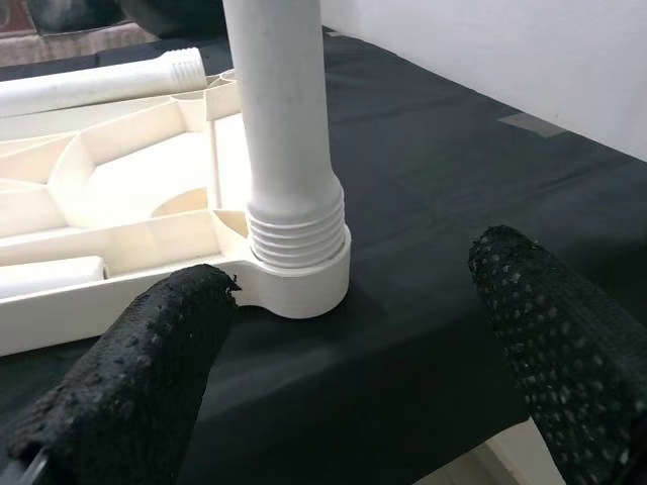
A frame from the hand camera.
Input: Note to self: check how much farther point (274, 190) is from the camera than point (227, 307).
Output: The camera's distance to point (274, 190) is greater than its distance to point (227, 307) by 2.6 in.
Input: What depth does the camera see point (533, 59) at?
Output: Point (533, 59) lies at roughly 17.5 in from the camera.
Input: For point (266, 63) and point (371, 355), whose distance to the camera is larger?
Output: Looking at point (266, 63) and point (371, 355), the one further back is point (371, 355).
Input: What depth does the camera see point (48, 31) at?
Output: Along the camera's viewing axis, point (48, 31) is 37.9 in out.
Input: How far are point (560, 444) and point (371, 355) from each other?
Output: Measured in 3D, the distance from point (560, 444) to point (371, 355) is 5.0 in.
